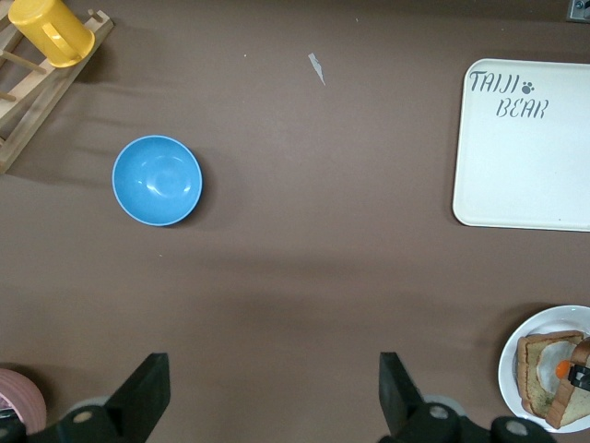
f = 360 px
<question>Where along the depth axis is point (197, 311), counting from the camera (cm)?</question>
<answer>60.6 centimeters</answer>
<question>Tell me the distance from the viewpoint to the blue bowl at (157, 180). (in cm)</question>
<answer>56.9 centimeters</answer>
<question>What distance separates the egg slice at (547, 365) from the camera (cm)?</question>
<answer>57.3 centimeters</answer>
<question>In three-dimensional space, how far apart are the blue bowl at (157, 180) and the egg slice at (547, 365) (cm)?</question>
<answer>69.5 centimeters</answer>
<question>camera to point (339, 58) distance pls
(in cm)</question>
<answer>56.3 centimeters</answer>
